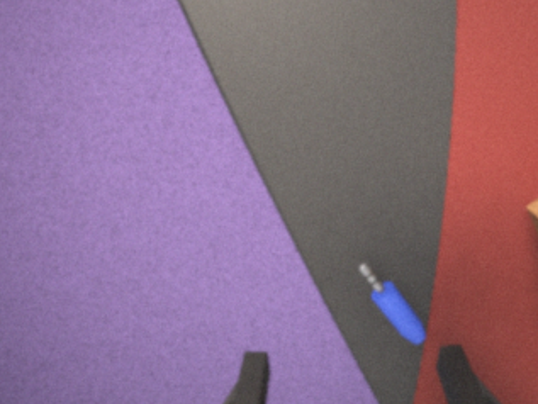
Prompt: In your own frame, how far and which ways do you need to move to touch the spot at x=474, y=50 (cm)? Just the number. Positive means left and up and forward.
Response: (-4.0, +10.5, +2.4)

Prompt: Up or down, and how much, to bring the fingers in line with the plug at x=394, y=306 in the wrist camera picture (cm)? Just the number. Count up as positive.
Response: +1.4

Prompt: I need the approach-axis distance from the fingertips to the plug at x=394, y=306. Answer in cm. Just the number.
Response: 1.5

